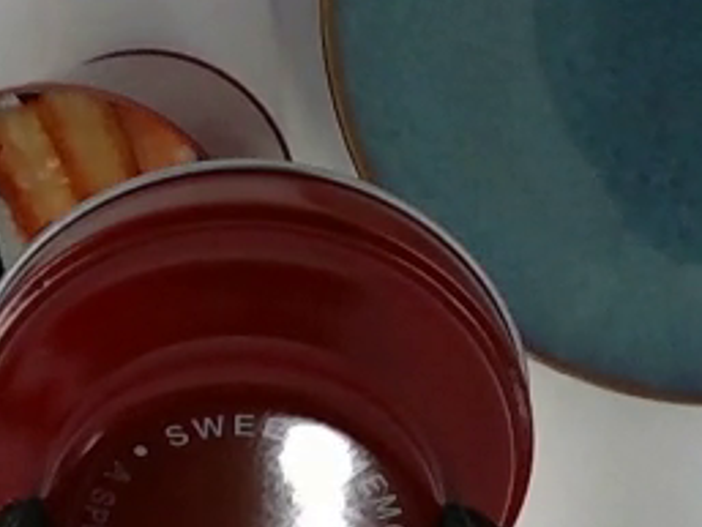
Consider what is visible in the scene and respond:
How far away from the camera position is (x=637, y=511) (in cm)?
33.4

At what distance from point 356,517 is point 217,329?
0.030 m

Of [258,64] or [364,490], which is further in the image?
[258,64]

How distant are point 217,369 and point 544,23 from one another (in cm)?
18.8

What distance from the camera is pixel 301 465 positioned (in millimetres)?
133

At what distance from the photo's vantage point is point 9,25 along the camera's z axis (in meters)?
0.302

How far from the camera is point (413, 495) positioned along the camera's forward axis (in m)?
0.137

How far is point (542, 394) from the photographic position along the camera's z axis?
32.5cm

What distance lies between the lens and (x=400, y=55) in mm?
281

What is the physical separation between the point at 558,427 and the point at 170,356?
0.216 meters

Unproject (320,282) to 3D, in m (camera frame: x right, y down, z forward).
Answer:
(-0.004, 0.003, 0.138)

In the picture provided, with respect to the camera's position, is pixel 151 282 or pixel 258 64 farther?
pixel 258 64

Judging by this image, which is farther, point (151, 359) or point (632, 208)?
point (632, 208)

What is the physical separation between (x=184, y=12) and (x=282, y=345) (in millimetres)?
188

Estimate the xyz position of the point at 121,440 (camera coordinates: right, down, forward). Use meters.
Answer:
(-0.029, 0.022, 0.130)

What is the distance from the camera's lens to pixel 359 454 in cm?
13.4

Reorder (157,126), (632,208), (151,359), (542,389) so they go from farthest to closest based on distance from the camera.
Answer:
(542,389)
(632,208)
(157,126)
(151,359)

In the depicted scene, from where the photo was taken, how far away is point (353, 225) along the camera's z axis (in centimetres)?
14.4

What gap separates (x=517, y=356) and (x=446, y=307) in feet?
0.055

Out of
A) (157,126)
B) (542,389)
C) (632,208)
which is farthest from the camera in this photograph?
(542,389)

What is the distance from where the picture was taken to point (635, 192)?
0.299 meters

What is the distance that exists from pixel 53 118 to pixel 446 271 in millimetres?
129

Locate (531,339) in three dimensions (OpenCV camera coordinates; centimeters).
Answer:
(4.8, 2.1, 29.1)
